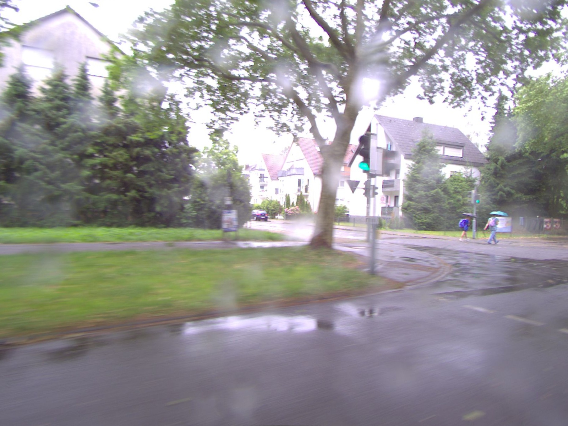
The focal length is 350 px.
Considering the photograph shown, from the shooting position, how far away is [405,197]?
119 feet

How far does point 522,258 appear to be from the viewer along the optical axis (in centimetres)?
1191

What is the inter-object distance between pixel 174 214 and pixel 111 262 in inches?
633

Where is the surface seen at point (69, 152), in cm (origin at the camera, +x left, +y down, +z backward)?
(1249, -340, -2036)

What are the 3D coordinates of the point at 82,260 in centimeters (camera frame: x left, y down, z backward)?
(433, 97, -753)

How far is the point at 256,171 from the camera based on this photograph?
71016mm

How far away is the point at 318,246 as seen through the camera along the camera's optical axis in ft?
34.3

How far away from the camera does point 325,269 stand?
729 centimetres

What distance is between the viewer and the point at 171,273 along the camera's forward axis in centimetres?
672

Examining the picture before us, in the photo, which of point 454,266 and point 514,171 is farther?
point 514,171

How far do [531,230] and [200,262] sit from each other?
1358 inches

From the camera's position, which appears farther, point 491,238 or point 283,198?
point 283,198

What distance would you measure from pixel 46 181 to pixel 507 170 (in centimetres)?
3941

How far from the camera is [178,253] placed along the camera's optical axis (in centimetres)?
897

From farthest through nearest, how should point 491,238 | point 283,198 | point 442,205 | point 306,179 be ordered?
point 306,179 → point 283,198 → point 442,205 → point 491,238

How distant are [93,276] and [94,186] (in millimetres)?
17490

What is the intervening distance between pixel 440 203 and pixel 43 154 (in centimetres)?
3091

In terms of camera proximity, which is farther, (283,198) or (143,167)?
(283,198)

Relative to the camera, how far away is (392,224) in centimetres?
3246

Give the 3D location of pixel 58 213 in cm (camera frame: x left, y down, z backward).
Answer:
(1271, 3, -1973)

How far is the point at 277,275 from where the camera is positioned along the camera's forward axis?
675 cm

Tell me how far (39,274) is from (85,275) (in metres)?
0.78

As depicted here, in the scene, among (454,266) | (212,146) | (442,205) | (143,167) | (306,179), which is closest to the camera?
(454,266)
